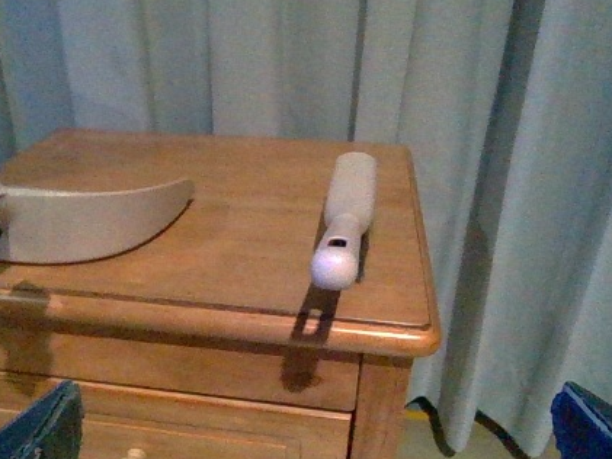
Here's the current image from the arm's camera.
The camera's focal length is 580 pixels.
Let me know the depth of the point at (164, 231). Answer: about 516 mm
Estimate the camera's range to the point at (185, 433). Answer: about 485 mm
From the camera, how far is the point at (285, 445)? Answer: about 476 mm
What's the camera's distance to the point at (205, 202)? Answer: about 573 mm
Between the point at (313, 227) and the point at (573, 343), how much farther out is the latter? Answer: about 301 mm
Depth estimate for the point at (531, 84), please. Answer: about 684 mm
If you measured straight from the point at (313, 227) to the point at (573, 343) with a ruler, what would you get? Answer: about 507 mm
